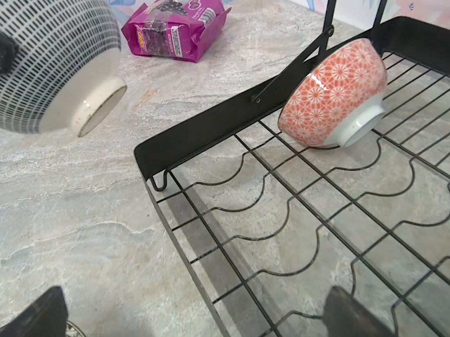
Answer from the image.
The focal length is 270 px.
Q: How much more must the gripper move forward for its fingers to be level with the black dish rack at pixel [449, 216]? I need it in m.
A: About 0.140 m.
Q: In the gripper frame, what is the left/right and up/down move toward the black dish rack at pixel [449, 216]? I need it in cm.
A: The sideways and vertical offset from the gripper's axis to the black dish rack at pixel [449, 216] is 23.3 cm to the right and 8.0 cm down.
